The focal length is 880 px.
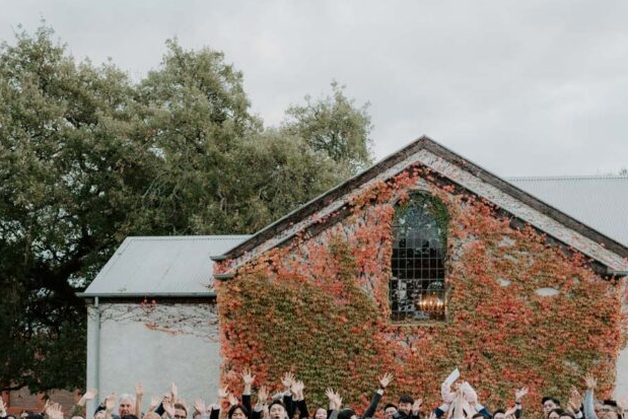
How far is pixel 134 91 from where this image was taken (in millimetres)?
36517

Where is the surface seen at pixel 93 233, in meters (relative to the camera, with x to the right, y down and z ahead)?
(-8.39, 0.95, 34.04)

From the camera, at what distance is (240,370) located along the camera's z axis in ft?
70.0

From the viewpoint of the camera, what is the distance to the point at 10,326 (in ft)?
107

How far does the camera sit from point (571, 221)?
2045cm

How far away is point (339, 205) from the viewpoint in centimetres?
2144

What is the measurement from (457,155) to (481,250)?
7.67 feet

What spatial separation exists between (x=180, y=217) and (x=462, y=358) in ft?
53.2

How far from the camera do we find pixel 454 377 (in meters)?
15.3

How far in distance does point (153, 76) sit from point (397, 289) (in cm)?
1927

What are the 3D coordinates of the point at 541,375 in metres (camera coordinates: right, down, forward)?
(5.26, 3.85, 20.01)

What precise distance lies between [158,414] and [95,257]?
879 inches

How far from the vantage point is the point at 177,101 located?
3645 cm

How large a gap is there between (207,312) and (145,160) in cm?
1182

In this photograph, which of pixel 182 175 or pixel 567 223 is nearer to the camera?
pixel 567 223

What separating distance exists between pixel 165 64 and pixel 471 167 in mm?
20070

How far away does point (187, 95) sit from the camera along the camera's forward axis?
35809 mm

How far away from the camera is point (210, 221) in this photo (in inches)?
1312

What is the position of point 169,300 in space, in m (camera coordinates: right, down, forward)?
(-3.88, 2.47, 23.87)

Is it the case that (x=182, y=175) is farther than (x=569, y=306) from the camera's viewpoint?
Yes
